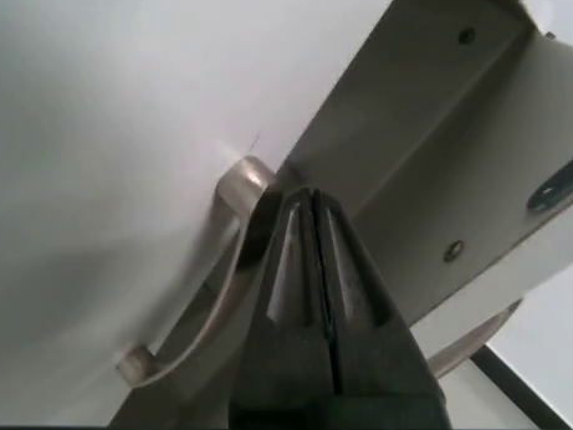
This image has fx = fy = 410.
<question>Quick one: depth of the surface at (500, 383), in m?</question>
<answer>1.120 m</answer>
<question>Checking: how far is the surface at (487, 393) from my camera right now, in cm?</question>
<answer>108.8 cm</answer>
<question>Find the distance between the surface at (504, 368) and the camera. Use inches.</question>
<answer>43.7 in</answer>
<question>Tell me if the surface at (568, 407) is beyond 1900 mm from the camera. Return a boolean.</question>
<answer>False</answer>
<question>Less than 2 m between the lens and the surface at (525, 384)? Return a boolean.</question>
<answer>True</answer>
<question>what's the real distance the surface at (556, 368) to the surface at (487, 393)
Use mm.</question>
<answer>182 mm</answer>
